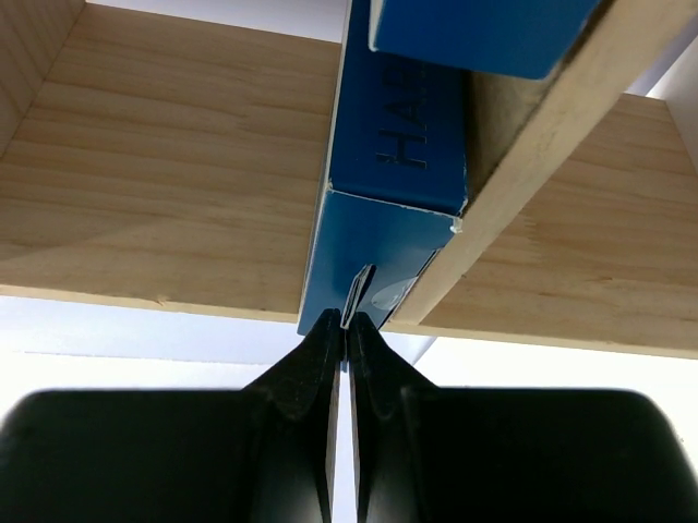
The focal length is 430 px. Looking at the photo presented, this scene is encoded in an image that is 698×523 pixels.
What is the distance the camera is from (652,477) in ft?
0.096

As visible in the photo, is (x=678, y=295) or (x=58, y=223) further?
(x=678, y=295)

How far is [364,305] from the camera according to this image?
0.477ft

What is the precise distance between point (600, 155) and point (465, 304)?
15.8 cm

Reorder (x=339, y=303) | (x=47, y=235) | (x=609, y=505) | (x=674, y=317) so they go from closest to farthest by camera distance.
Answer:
1. (x=609, y=505)
2. (x=339, y=303)
3. (x=47, y=235)
4. (x=674, y=317)

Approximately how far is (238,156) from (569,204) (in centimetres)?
19.6

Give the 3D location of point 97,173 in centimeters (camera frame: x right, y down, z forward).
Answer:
(-12.6, -4.4, 21.5)

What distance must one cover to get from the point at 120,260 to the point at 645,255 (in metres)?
0.282

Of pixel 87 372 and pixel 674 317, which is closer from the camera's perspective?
pixel 674 317

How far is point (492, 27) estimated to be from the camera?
7.0 centimetres

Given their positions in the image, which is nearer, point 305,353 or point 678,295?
point 305,353

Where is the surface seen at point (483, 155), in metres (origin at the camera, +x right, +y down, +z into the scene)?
(0.036, -0.027, 0.111)

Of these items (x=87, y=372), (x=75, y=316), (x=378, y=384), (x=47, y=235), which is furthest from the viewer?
(x=87, y=372)

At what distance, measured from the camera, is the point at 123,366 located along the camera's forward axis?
0.842m

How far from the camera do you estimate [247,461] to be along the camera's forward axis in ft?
0.124

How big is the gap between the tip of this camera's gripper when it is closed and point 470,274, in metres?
0.100

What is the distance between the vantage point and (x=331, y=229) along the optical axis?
115 millimetres

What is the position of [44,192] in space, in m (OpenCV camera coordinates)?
(-0.147, -0.033, 0.206)

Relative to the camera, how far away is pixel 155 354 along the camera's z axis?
84.1 centimetres

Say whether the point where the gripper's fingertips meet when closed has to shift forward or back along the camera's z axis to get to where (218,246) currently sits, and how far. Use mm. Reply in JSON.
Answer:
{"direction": "forward", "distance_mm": 58}

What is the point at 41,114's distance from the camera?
0.743 feet

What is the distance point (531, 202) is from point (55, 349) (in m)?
0.893

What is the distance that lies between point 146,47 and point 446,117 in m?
0.230

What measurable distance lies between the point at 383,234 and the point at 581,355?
34.3cm

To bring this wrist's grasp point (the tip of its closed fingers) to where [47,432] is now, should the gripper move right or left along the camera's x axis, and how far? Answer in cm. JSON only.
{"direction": "left", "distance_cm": 2.0}

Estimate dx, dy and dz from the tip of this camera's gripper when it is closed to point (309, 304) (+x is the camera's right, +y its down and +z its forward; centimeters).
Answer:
(-1.1, -0.3, 0.7)

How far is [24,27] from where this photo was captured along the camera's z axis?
8.66 inches
